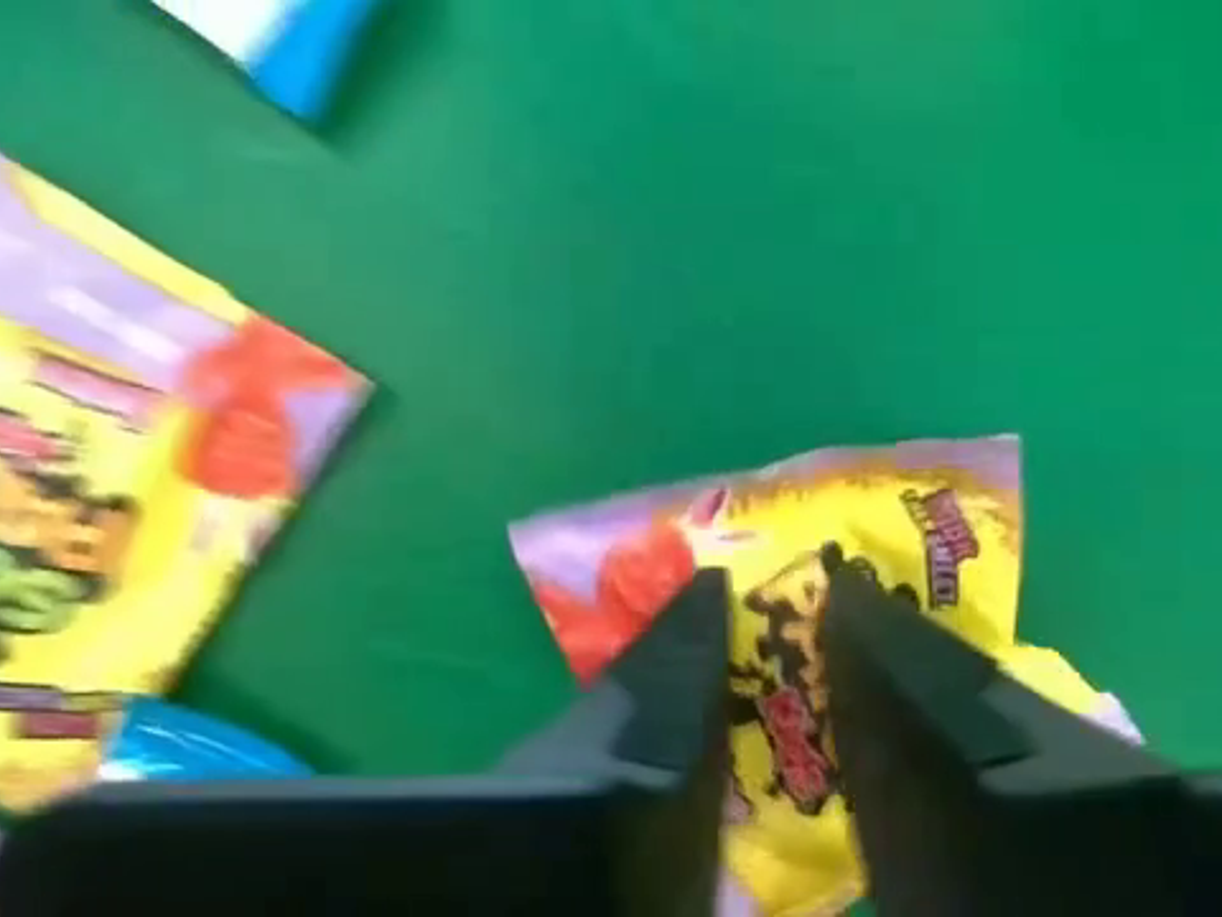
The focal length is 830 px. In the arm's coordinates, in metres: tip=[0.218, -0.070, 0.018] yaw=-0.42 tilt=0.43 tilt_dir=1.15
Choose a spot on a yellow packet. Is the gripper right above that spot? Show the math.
Yellow packet: at (113, 419)
Going straight down, the gripper lands at: (786, 599)
Error right in the picture ≈ -0.101 m
Error up in the picture ≈ 0.026 m
Picture right, in the arm's axes = (cos(yaw), sin(yaw)) = (cos(-0.42), sin(-0.42)) = (0.913, -0.408)
Picture up, in the arm's axes = (-sin(yaw), cos(yaw)) = (0.408, 0.913)
Move = error right × picture right + error up × picture up = -0.101 × (0.913, -0.408) + 0.026 × (0.408, 0.913) = (-0.082, 0.065) m
Goal = tip + move = (0.218, -0.070) + (-0.082, 0.065) = (0.136, -0.005) m
Distance to move = √((-0.082)² + 0.065²) = 0.105 m
Lined up (within 0.02 m)? 0.105 ≥ 0.02, so no
